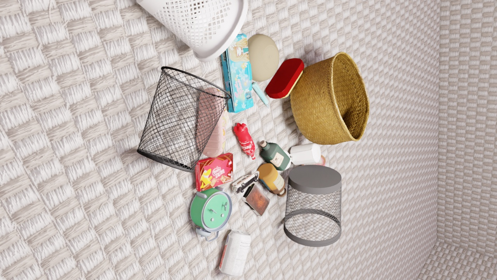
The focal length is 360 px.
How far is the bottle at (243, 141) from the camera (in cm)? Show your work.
Opposite edges: (237, 122), (255, 159)
True size ≈ 13.0 cm
Size in the image = √((255 - 237)² + (159 - 122)²) = 41 px
Depth = focal length × true size / size in the image = 360 × 13.0 / 41 = 114.1 cm
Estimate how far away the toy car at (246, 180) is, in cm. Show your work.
Opposite edges: (232, 190), (259, 171)
True size ≈ 10.8 cm
Size in the image = √((259 - 232)² + (190 - 171)²) = 33 px
Depth = focal length × true size / size in the image = 360 × 10.8 / 33 = 117.8 cm
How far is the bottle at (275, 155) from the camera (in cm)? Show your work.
Opposite edges: (259, 142), (289, 167)
True size ≈ 13.5 cm
Size in the image = √((289 - 259)² + (167 - 142)²) = 39 px
Depth = focal length × true size / size in the image = 360 × 13.5 / 39 = 124.6 cm
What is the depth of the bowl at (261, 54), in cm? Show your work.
Opposite edges: (258, 33), (265, 80)
True size ≈ 15.3 cm
Size in the image = √((265 - 258)² + (80 - 33)²) = 48 px
Depth = focal length × true size / size in the image = 360 × 15.3 / 48 = 114.8 cm
